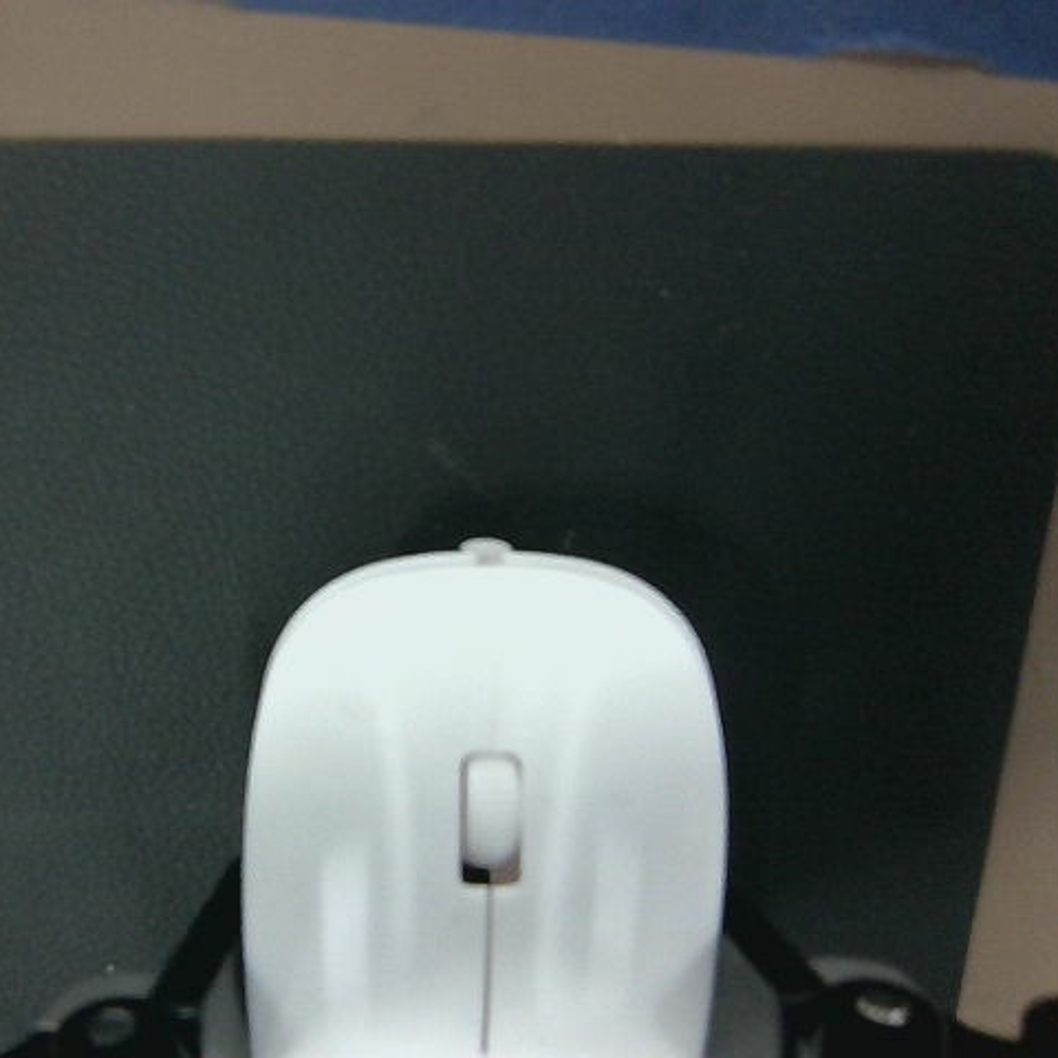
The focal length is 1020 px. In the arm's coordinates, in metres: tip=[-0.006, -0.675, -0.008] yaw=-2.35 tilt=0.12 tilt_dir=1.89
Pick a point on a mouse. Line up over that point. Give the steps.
Mouse: pixel (486, 792)
Going straight down, the gripper lands at: (463, 905)
Gap right in the picture: about 0.002 m
Gap up in the picture: about 0.036 m
Picture right, in the arm's axes = (cos(yaw), sin(yaw)) = (cos(-2.35), sin(-2.35)) = (-0.703, -0.711)
Picture up, in the arm's axes = (-sin(yaw), cos(yaw)) = (0.711, -0.703)
Move = gap right * picture right + gap up * picture up = 0.002 * (-0.703, -0.711) + 0.036 * (0.711, -0.703) = (0.024, -0.027) m
Goal = tip + move = (-0.006, -0.675) + (0.024, -0.027) = (0.018, -0.702) m
Length of the move = sqrt(0.024^2 + (-0.027)^2) = 0.036 m
Already lined up (within 0.02 m)? 0.036 >= 0.02, so no
